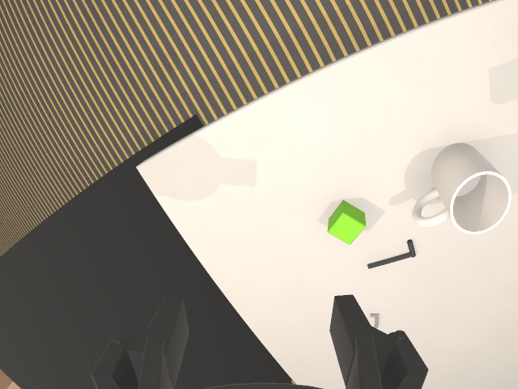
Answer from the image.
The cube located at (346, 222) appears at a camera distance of 33.8cm.
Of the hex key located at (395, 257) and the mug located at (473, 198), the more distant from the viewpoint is the hex key.
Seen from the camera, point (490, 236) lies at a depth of 33.2cm.
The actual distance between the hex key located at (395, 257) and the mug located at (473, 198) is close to 12.6cm.
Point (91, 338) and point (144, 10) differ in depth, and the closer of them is point (91, 338).
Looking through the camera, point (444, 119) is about 28.8cm away.
